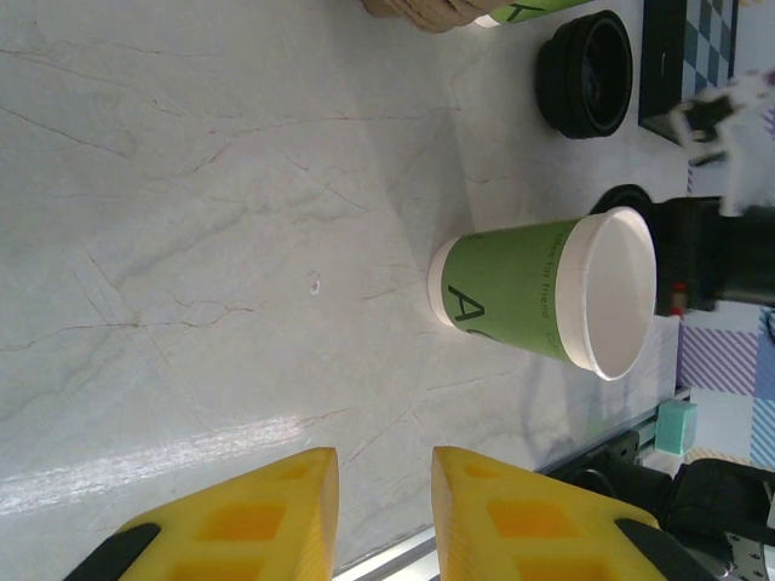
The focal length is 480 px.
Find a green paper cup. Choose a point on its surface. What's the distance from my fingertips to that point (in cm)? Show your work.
Where the fingertips would meet: at (384, 472), depth ≈ 9.3 cm
Green paper cup: at (563, 291), depth ≈ 22.6 cm
Forward = object depth − fingertip depth = 22.6 − 9.3 = 13.3 cm
Right of the fingertips ≈ 8.6 cm
Down from the fingertips ≈ -3.6 cm
Straight-line distance = √(forward² + right² + down²) = √(13.3² + 8.6² + (-3.6)²) = 16.2 cm
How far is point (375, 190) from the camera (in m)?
0.272
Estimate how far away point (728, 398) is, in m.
0.663
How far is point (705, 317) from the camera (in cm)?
68.0
